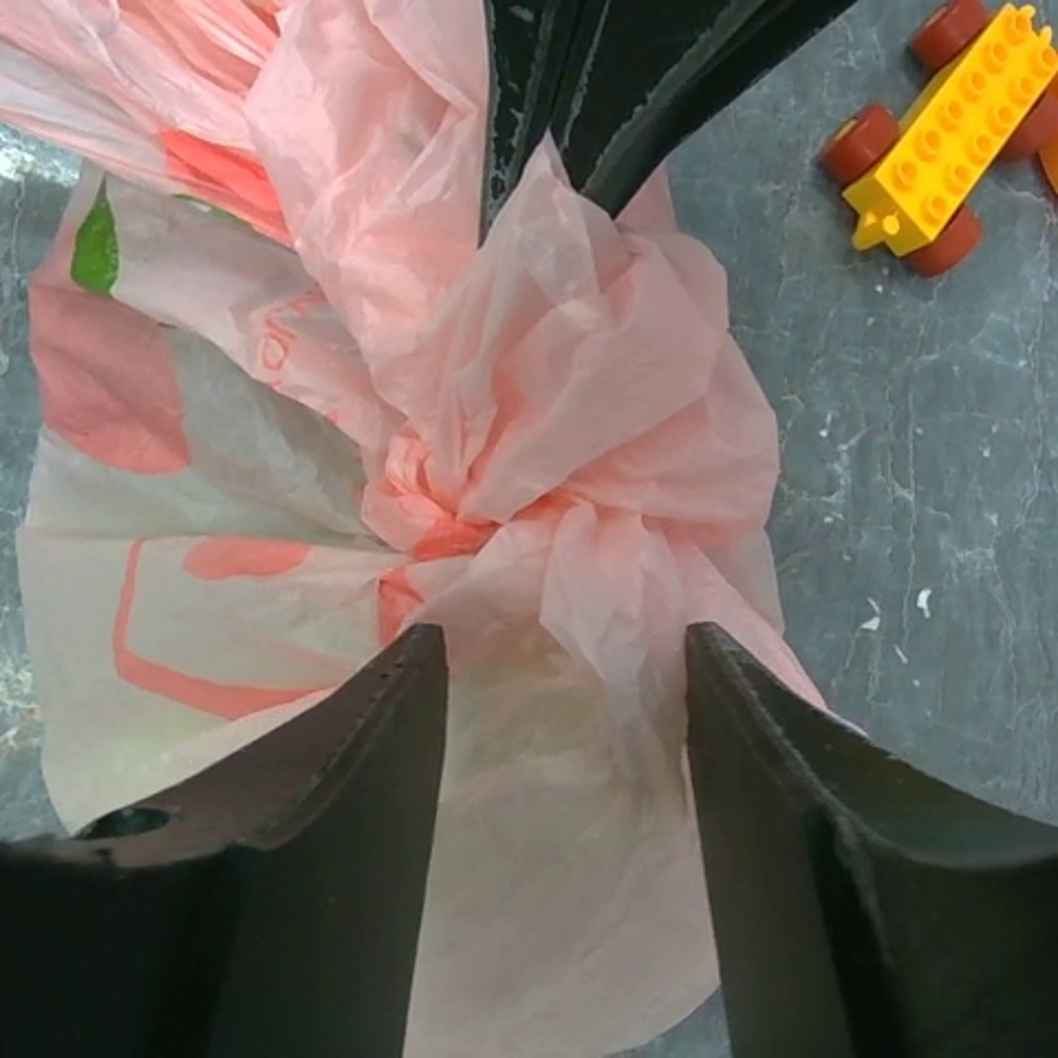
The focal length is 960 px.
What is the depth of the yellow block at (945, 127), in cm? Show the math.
Real size ≈ 3.3 cm
Edge pixels: (915, 104), (988, 161)
Size in the image = √((988 - 915)² + (161 - 104)²) = 93 px
Depth = focal length · real size / size in the image = 960 · 3.3 / 93 = 34.1 cm
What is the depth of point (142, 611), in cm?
18.1
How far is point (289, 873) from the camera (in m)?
0.065
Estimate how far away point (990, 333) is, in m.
0.372
